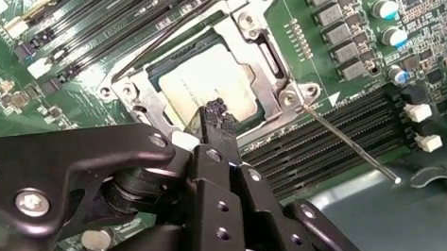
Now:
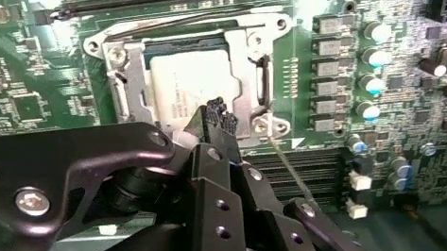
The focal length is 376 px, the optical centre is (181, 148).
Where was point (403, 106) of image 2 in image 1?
[433, 15]
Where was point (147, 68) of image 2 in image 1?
[159, 90]
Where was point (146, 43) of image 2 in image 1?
[148, 69]
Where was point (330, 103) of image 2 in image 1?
[350, 46]
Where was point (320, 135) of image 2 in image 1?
[356, 82]
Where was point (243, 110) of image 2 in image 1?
[264, 91]
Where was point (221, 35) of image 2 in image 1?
[212, 30]
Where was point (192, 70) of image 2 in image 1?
[199, 74]
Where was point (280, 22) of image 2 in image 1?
out of view
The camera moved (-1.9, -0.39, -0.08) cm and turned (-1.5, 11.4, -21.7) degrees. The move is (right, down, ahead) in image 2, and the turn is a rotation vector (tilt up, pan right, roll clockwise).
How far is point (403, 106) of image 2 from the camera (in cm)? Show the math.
In image 1: (433, 15)
Lens distortion: small
Corrected for the turn = (433, 15) rotated by (1.5, -11.4, 21.7) degrees = (367, 99)
Parallax in x = 367 - 403 = -36 px
Pixels from centre = 367 - 181 = 186 px
Depth = (focal length * move right - pixels from centre * move ahead) / parallax = (376 * (-1.9) - 186 * (-0.08)) / (-36) = (-714.4 - (-14.88)) / (-36) = -699.52 / (-36) = 19.4 cm
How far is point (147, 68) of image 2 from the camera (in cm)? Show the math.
In image 1: (159, 90)
Lens distortion: small
Corrected for the turn = (159, 90) rotated by (1.5, -11.4, 21.7) degrees = (110, 60)
Parallax in x = 110 - 147 = -37 px
Pixels from centre = 110 - 181 = -71 px
Depth = (focal length * move right - pixels from centre * move ahead) / parallax = (376 * (-1.9) - (-71) * (-0.08)) / (-37) = (-714.4 - 5.68) / (-37) = -720.08 / (-37) = 19.5 cm
